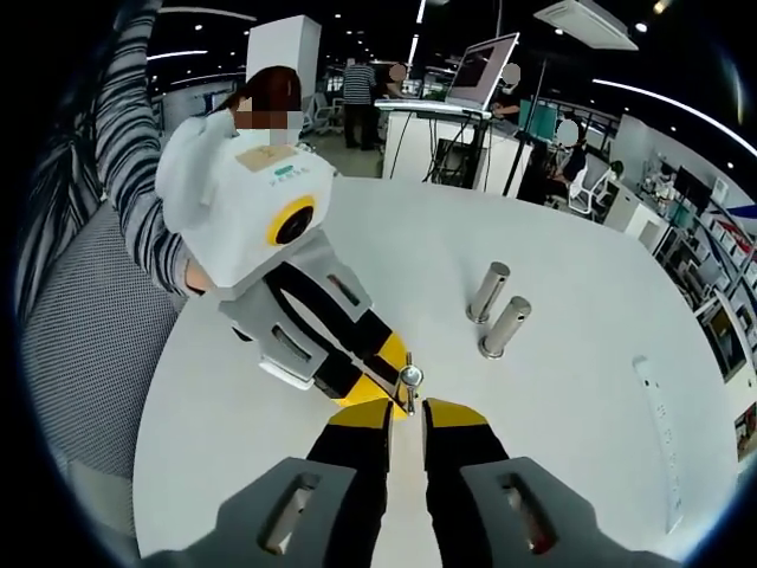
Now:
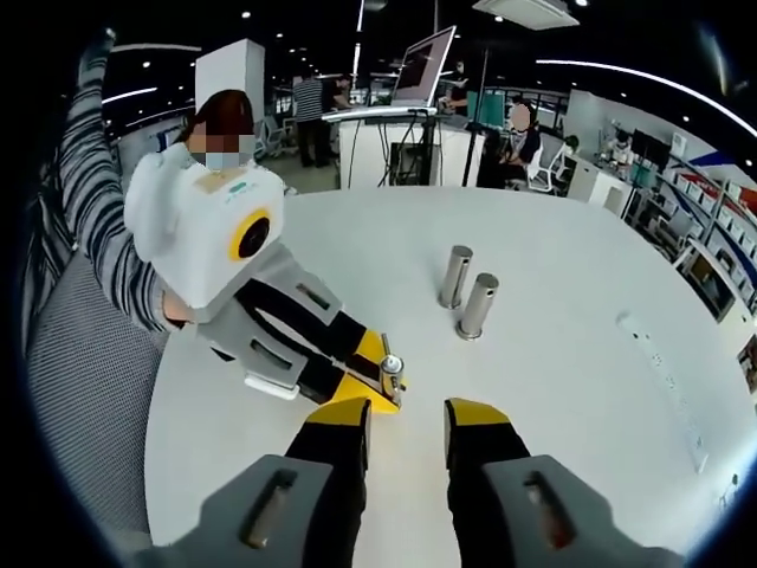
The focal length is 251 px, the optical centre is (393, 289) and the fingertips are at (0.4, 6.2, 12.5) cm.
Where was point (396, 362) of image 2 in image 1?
[416, 374]
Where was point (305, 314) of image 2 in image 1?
[334, 307]
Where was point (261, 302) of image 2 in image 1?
[291, 287]
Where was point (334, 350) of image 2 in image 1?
[355, 348]
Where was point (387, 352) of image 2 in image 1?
[408, 361]
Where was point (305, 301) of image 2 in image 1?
[335, 293]
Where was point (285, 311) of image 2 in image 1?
[314, 301]
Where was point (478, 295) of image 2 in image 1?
[508, 317]
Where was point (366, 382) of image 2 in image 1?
[381, 385]
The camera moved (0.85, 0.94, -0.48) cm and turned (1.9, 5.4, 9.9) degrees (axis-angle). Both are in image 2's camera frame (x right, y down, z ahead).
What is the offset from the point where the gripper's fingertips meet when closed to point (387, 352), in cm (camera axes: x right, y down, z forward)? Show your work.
Match in image 1: (408, 361)
Lens distortion: small
Without the rotation = (408, 361) rotated by (-1.9, -5.4, -9.9) degrees = (397, 368)
Shift in y = 368 - 352 = 16 px
Pixels from centre = 368 - 289 = 79 px
Depth = (focal length × move down - pixels from centre × move ahead) / shift = (251 × 0.94 - 79 × (-0.48)) / 16 = (235.94 - (-37.92)) / 16 = 273.86 / 16 = 17.1 cm
Right of the camera = (x - centre x) × depth / focal length = (387 - 393) × 17.1 / 251 = -0.4 cm
Down from the camera = (y - centre y) × depth / focal length = (352 - 289) × 17.1 / 251 = 4.3 cm
Offset = (right, down, depth) - fingertips = (-0.4, 4.3, 17.1) - (0.4, 6.2, 12.5) = (-0.8, -1.9, 4.6) cm
Is that point where the fingertips would close? no
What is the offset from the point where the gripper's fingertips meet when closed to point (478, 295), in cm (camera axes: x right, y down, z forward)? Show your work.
Match in image 1: (508, 317)
Lens distortion: small
Without the rotation = (508, 317) rotated by (-1.9, -5.4, -9.9) degrees = (485, 307)
Shift in y = 307 - 295 = 12 px
Pixels from centre = 307 - 289 = 18 px
Depth = (focal length × move down - pixels from centre × move ahead) / shift = (251 × 0.94 - 18 × (-0.48)) / 12 = (235.94 - (-8.64)) / 12 = 244.58 / 12 = 20.4 cm
Right of the camera ≈ 7.1 cm
Down from the camera ≈ 0.5 cm
Offset = (right, down, depth) - fingertips = (7.1, 0.5, 20.4) - (0.4, 6.2, 12.5) = (6.7, -5.7, 7.9) cm
Is that point where the fingertips would close? no
